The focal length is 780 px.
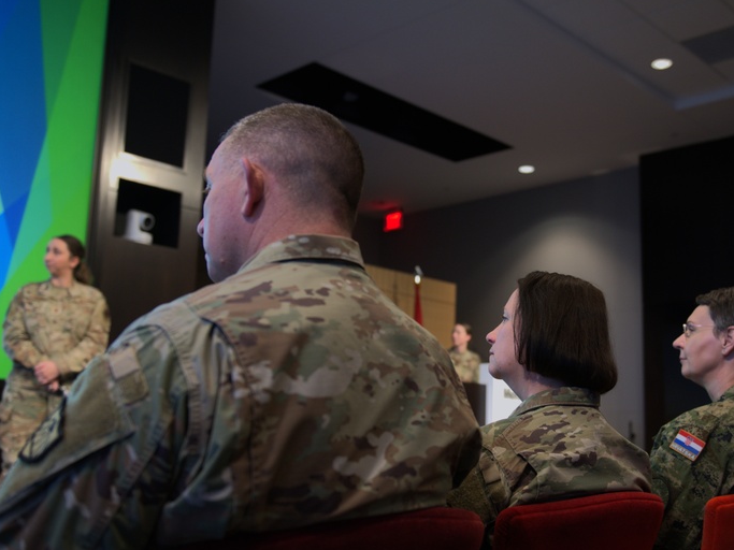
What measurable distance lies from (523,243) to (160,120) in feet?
18.7

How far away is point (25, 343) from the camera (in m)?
4.08

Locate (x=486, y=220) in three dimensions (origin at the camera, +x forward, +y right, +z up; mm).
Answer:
(10107, 1548, 701)

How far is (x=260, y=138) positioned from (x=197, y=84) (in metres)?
4.20

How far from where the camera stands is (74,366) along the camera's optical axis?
414 centimetres

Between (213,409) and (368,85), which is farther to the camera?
(368,85)

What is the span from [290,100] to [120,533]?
712cm

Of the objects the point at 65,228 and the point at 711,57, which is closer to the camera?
the point at 65,228

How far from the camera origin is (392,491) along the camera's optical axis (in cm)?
87

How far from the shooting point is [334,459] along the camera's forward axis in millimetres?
849

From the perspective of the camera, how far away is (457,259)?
1034 cm

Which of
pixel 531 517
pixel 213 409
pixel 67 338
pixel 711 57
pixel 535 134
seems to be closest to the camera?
pixel 213 409

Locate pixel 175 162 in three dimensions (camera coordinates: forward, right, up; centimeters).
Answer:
(496, -118, 69)

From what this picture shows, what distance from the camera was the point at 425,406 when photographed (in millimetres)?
962

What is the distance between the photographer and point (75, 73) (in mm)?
4667

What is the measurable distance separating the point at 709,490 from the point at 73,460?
1475mm

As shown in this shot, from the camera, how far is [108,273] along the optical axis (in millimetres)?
4585

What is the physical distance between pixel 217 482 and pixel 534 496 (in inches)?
27.1

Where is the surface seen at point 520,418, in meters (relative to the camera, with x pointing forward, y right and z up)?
(1.50, 0.30, -0.28)

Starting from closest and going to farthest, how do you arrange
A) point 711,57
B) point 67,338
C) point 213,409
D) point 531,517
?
point 213,409, point 531,517, point 67,338, point 711,57

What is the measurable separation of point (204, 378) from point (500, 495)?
70 cm

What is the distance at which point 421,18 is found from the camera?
5.79m

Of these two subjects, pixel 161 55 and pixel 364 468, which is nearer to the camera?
pixel 364 468
